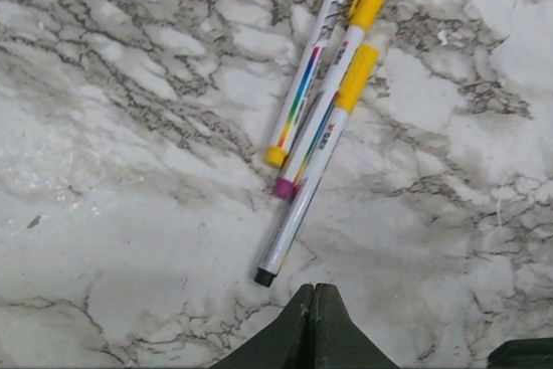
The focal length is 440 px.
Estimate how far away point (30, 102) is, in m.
0.174
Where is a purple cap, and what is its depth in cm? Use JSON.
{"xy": [284, 187], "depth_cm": 21.7}
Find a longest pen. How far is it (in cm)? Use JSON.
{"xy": [366, 52], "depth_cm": 23.2}
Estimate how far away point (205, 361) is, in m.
0.211
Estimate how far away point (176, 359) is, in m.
0.204
